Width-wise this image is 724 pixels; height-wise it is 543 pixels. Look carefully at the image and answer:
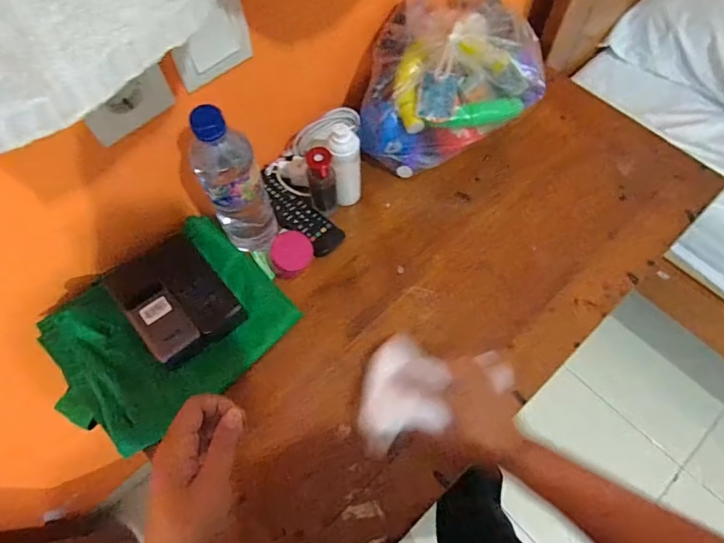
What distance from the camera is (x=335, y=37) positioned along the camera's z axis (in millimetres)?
749

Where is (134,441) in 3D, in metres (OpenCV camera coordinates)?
(-0.242, 0.179, 0.473)

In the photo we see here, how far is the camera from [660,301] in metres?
1.090

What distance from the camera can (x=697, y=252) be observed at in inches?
38.46

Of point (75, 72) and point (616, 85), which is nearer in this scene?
point (75, 72)

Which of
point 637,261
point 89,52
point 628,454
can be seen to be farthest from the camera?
point 628,454

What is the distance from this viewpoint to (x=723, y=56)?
3.089ft

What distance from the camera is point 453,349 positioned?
1.781ft

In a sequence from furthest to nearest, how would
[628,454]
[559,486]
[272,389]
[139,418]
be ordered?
[628,454], [272,389], [139,418], [559,486]

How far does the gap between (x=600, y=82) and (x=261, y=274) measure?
3.046ft

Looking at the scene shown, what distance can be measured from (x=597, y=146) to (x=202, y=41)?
55.7 centimetres

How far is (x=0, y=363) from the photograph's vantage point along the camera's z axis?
0.818 m

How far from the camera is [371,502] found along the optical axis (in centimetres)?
48.1

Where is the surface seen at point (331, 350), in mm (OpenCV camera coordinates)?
(-39, 96, 555)

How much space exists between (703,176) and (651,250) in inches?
6.05

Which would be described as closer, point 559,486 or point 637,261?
point 559,486

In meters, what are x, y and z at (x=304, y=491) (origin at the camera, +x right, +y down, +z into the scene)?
(-0.064, 0.238, 0.493)

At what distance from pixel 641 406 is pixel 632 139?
95.0cm

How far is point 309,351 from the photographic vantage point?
1.820ft

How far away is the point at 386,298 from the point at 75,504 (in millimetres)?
809

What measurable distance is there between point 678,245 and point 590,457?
2.067 ft

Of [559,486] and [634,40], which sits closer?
[559,486]

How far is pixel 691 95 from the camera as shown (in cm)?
100.1
